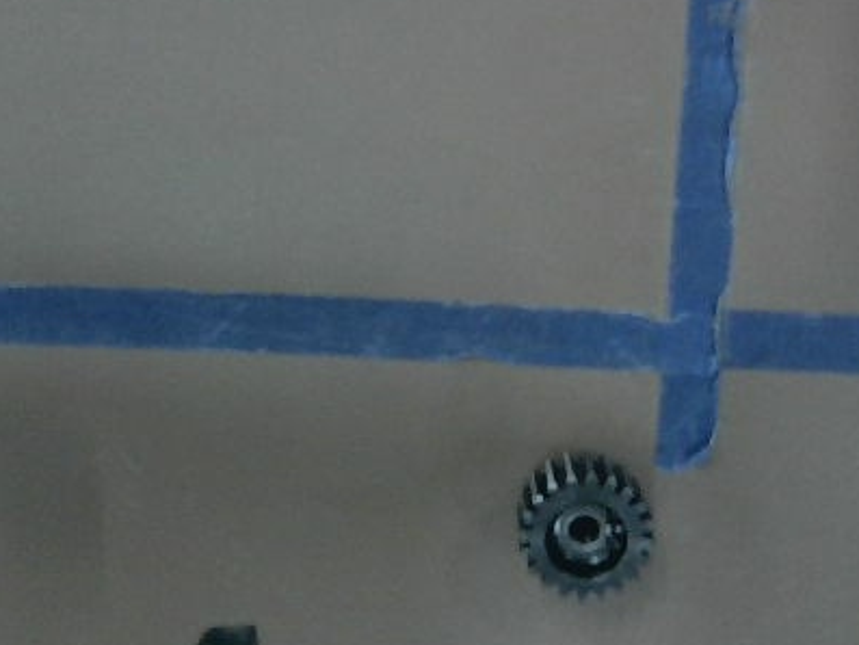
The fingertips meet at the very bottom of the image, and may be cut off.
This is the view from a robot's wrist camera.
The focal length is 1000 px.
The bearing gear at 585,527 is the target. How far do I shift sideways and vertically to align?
right by 0.5 cm, up by 1.6 cm
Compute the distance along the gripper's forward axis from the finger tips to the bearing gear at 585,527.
0.9 cm
